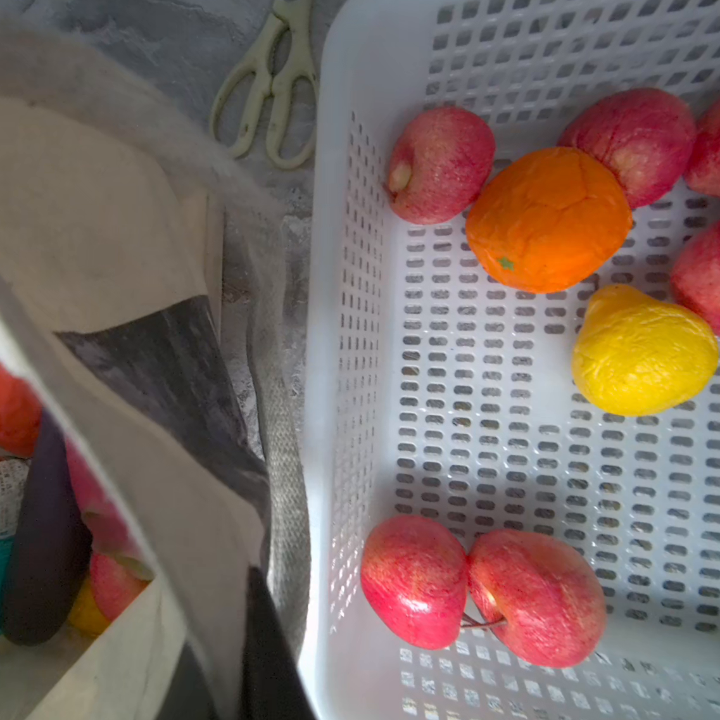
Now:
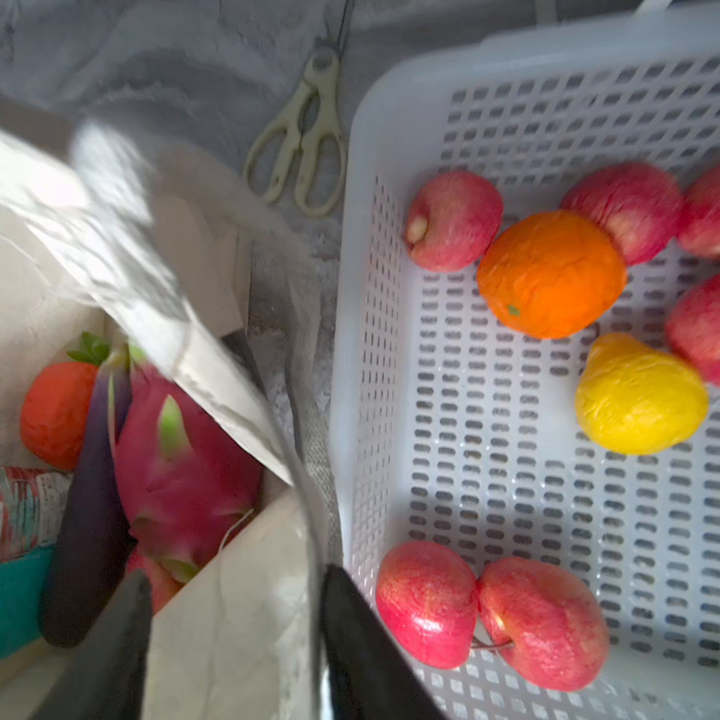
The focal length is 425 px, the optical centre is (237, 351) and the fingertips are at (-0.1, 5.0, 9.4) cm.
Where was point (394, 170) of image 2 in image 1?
[373, 109]
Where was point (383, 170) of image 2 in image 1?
[361, 110]
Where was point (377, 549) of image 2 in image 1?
[361, 526]
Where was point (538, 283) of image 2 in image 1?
[534, 231]
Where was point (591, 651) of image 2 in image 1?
[588, 627]
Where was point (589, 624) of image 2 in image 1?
[587, 599]
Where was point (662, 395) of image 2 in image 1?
[669, 351]
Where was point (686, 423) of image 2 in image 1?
[694, 380]
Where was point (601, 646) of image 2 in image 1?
[599, 621]
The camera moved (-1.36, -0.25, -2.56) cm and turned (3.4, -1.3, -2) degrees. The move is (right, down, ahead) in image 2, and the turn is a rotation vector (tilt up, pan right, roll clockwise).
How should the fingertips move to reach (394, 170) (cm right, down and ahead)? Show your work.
Same point in image 1: (373, 109)
Lens distortion: small
Without the rotation = (373, 109) rotated by (-3.4, 1.3, 2) degrees = (387, 145)
Parallax in y = 145 - 170 = -25 px
Pixels from centre = 145 - 351 = -206 px
Depth = (focal length × move down - pixels from centre × move ahead) / parallax = (425 × (-0.25) - (-206) × (-2.56)) / (-25) = (-106.25 - 527.36) / (-25) = -633.61 / (-25) = 25.3 cm
Right of the camera ≈ 9.4 cm
Down from the camera ≈ -10.1 cm
Offset = (right, down, depth) - fingertips = (9.4, -10.1, 25.3) - (-0.1, 5.0, 9.4) = (9.5, -15.1, 15.9) cm
Is that point where the fingertips would close? no
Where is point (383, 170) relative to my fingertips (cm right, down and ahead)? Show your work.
Same point in image 1: (361, 110)
Lens distortion: small
Without the rotation = (361, 110) rotated by (-3.4, 1.3, 2) degrees = (375, 145)
Parallax in y = 145 - 170 = -25 px
Pixels from centre = 145 - 351 = -206 px
Depth = (focal length × move down - pixels from centre × move ahead) / parallax = (425 × (-0.25) - (-206) × (-2.56)) / (-25) = (-106.25 - 527.36) / (-25) = -633.61 / (-25) = 25.3 cm
Right of the camera ≈ 8.7 cm
Down from the camera ≈ -10.1 cm
Offset = (right, down, depth) - fingertips = (8.7, -10.1, 25.3) - (-0.1, 5.0, 9.4) = (8.8, -15.1, 15.9) cm
Is that point where the fingertips would close? no
